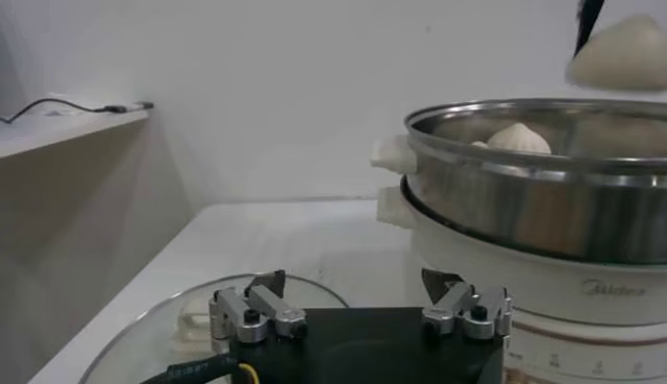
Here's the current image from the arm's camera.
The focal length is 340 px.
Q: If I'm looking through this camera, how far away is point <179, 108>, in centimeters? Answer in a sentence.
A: The range from the camera to point <179, 108> is 67.9 cm.
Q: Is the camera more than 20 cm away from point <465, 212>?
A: yep
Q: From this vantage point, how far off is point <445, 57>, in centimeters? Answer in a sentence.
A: Along the camera's viewing axis, point <445, 57> is 61.8 cm out.
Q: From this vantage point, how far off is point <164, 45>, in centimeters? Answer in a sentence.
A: Along the camera's viewing axis, point <164, 45> is 63.8 cm out.
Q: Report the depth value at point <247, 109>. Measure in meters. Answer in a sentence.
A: Measured from the camera, point <247, 109> is 0.673 m away.
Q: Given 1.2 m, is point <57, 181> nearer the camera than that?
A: yep
